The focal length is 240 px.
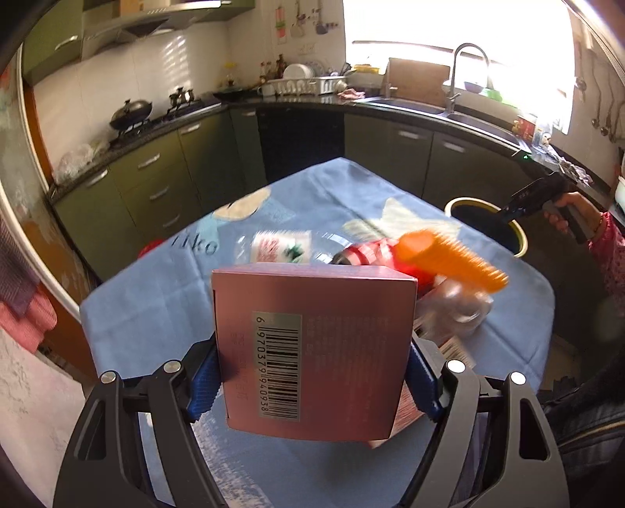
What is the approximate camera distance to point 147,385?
6.2 cm

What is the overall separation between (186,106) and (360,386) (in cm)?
182.6

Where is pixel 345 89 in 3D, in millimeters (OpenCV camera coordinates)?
(212, -1002, 1164)

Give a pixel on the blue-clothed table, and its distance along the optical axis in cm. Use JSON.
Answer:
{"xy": [164, 297], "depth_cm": 28.6}

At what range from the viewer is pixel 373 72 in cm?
110.3

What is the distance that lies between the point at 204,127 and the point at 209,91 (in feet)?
1.686

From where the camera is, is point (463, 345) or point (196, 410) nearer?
point (196, 410)

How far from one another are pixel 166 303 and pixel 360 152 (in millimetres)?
973

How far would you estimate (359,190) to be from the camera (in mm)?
459

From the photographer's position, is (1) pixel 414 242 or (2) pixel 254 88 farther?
(2) pixel 254 88

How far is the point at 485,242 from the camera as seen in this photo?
13.20 inches

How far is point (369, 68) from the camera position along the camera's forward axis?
1095 millimetres

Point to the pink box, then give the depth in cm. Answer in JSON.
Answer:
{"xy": [313, 352], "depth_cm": 8.1}

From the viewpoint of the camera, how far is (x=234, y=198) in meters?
1.708

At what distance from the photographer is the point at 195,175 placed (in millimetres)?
1353

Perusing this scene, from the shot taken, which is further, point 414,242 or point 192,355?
point 414,242

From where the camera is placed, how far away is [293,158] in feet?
4.151

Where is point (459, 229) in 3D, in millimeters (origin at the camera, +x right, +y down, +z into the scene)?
(265, -51, 365)

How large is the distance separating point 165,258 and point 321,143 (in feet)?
3.228
